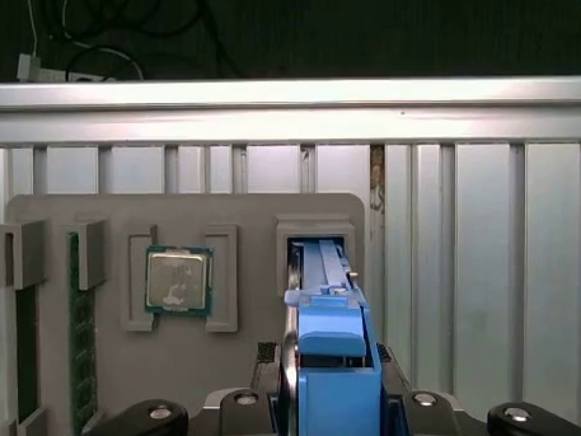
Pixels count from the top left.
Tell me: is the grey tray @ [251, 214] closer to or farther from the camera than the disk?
farther

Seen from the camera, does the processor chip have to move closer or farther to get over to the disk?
closer

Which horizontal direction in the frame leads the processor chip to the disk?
right

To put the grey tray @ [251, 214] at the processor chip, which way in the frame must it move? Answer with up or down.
down

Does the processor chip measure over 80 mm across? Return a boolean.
false

